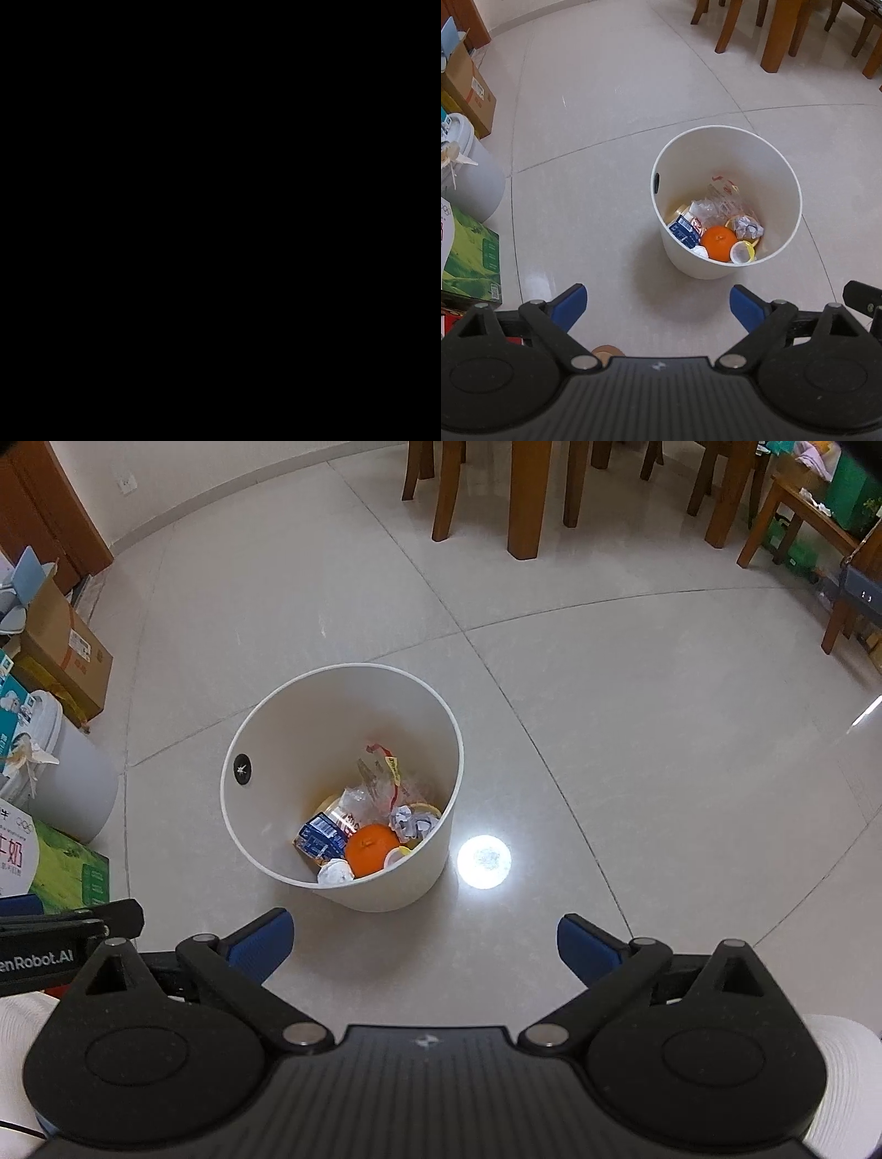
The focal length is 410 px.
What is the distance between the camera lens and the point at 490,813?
0.62 meters

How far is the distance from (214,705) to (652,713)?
0.88 m

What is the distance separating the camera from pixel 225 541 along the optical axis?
1.05 metres

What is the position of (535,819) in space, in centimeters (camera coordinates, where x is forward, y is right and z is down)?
(61.0, 16.7, -0.8)

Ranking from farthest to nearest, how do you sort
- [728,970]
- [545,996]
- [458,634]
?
[458,634], [545,996], [728,970]

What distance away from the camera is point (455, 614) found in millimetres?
788

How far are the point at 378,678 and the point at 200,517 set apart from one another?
5.565 ft

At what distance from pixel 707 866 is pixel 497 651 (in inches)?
21.58

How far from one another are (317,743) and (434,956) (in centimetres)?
32.1

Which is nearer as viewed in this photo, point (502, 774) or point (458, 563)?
point (502, 774)

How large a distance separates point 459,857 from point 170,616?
1070mm

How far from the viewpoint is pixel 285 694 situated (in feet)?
1.36

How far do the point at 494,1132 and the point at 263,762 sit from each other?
0.45m

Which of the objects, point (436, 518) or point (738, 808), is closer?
point (738, 808)

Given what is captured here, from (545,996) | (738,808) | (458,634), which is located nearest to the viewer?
(545,996)

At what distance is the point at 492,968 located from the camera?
1.742 feet

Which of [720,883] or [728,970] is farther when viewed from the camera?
[720,883]

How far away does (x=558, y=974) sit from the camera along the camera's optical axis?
0.52 metres

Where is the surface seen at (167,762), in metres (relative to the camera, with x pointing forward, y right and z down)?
(0.710, -0.527, -0.129)

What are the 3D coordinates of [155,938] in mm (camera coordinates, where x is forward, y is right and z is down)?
(584, -473, 197)

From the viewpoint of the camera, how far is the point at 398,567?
870mm

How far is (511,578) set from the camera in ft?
2.72

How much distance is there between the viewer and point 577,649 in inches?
28.86
